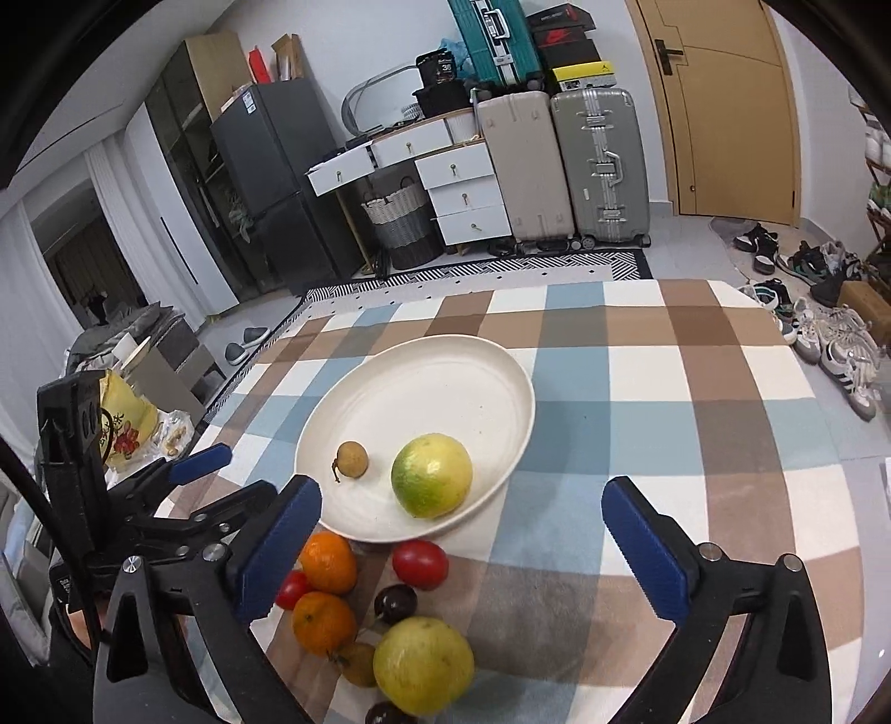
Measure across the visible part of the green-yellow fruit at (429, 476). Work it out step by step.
True size ≈ 5.1 cm
Edge pixels: (395, 493), (470, 458)
Size in pixels = √((470 − 395)² + (493 − 458)²) = 83 px
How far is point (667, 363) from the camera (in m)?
0.248
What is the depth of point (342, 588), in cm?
17.1
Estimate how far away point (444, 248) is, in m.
1.845
